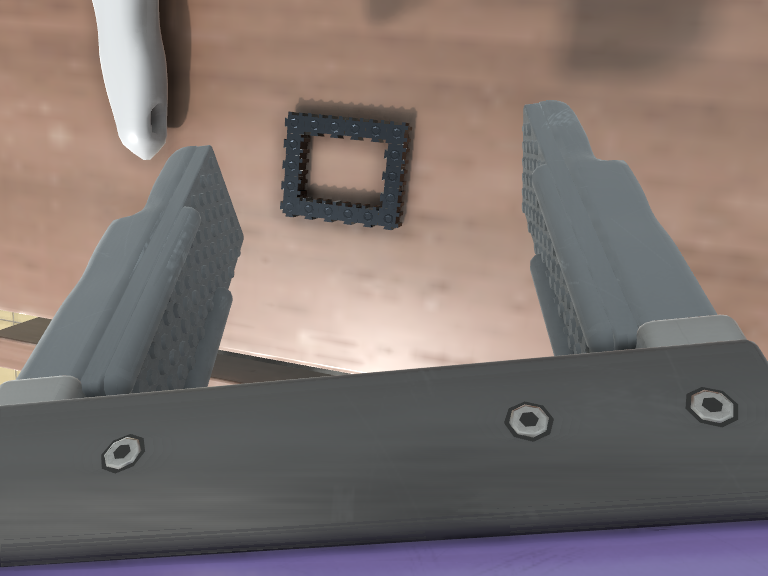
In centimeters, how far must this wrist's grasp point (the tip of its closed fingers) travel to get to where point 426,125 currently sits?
8.7

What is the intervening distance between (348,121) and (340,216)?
0.036 metres

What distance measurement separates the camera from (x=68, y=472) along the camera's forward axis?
6.5 cm

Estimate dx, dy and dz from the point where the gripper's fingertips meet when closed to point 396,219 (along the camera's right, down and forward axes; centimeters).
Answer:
(0.8, 0.2, 8.2)

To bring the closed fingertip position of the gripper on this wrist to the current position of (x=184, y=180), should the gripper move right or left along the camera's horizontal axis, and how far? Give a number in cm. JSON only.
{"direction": "left", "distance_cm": 4.1}

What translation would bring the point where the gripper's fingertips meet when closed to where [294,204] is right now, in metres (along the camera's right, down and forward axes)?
(-0.032, -0.005, 0.088)

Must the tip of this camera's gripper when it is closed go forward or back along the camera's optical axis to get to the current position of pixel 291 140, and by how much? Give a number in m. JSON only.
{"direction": "forward", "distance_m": 0.083}

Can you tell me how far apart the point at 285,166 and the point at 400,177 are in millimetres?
45

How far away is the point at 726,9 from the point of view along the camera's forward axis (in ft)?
0.656

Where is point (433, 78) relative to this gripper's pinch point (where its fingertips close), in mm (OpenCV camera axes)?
(21, -50, 74)

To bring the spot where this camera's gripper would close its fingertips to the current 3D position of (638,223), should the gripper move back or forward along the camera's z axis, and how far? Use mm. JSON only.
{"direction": "back", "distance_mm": 52}

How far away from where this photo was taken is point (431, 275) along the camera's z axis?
9.49 inches

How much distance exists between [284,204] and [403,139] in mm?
54

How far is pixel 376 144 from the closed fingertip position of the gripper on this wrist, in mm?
88

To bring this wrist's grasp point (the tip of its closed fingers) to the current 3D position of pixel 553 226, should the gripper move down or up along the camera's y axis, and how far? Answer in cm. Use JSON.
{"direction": "down", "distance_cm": 1.7}

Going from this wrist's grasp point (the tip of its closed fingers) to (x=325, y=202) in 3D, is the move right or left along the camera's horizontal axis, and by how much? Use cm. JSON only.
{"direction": "left", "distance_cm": 2.0}

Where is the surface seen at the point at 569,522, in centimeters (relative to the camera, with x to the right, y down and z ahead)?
(1.6, 2.1, 5.4)

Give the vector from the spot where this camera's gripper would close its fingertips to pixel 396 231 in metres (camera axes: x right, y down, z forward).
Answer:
(0.008, 0.006, 0.090)

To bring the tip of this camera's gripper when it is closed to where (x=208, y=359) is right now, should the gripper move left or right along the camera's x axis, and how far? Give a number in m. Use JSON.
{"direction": "left", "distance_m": 0.033}

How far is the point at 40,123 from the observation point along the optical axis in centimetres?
26.6
